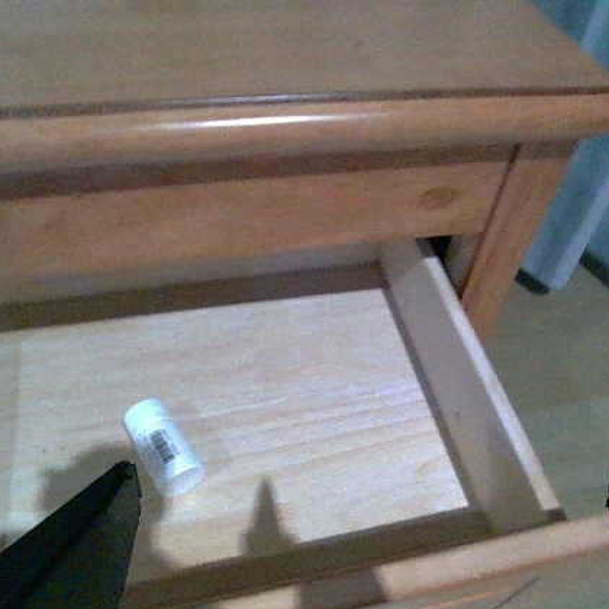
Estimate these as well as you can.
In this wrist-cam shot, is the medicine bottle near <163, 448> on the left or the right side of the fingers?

left

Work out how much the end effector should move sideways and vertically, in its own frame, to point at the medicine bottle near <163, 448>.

10.2 cm to the left; 14.6 cm down

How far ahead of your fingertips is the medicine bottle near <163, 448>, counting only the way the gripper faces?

around 18.7 cm

